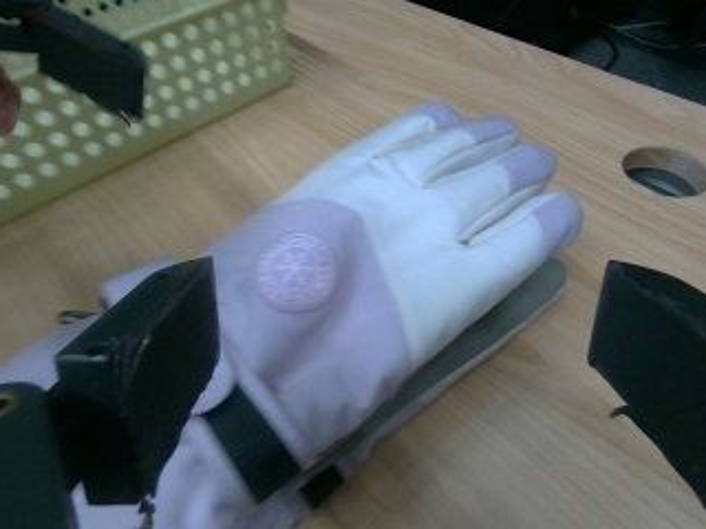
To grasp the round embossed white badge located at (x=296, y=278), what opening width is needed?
27 millimeters.
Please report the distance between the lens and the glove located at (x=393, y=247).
177 millimeters.
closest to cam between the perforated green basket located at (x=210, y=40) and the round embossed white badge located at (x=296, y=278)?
The round embossed white badge.
